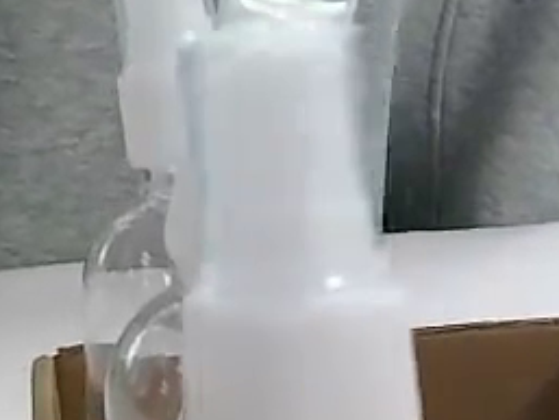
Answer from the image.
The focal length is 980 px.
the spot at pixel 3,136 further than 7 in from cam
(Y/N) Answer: Y
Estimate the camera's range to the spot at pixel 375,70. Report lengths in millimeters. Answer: Approximately 436 mm.
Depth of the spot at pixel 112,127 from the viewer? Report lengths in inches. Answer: Roughly 15.9 in.
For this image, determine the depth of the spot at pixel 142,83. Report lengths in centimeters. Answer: It's roughly 19.5 cm from the lens.
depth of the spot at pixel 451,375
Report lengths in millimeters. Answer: The depth is 280 mm.
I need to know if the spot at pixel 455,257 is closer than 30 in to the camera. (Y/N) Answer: Y
